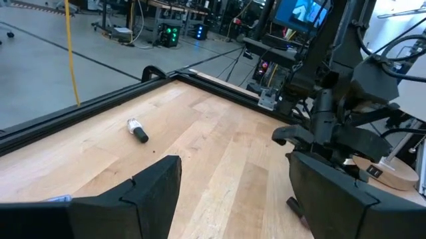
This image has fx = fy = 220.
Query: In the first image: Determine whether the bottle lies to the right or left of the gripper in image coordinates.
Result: left
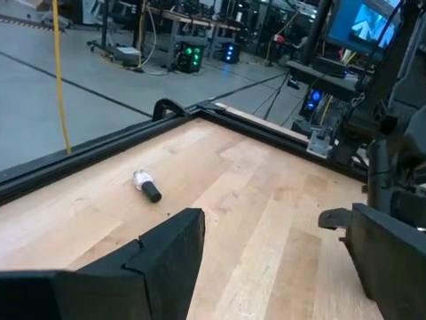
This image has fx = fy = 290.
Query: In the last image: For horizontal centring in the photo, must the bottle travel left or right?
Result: right
